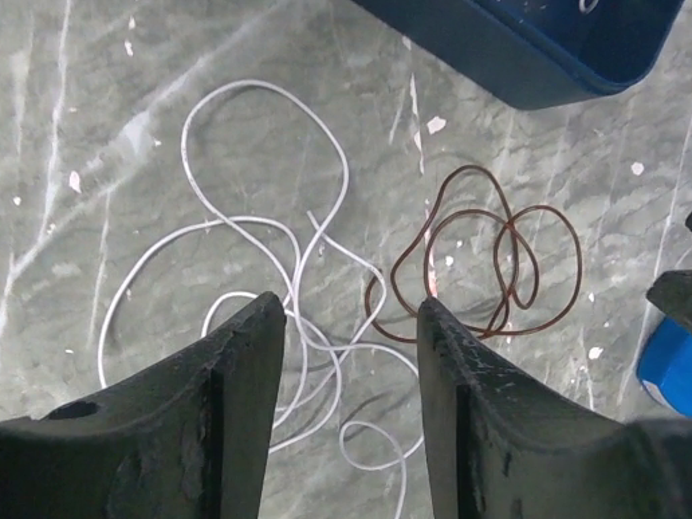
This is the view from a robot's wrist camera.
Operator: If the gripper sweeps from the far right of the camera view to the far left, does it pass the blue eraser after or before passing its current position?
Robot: before
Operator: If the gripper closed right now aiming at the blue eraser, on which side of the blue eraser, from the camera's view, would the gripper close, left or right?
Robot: left
